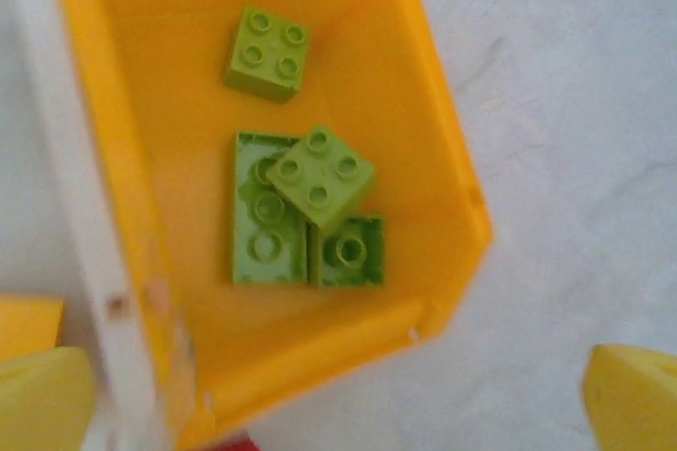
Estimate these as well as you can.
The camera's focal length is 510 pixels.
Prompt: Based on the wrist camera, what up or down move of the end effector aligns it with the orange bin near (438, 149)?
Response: 0.2 cm up

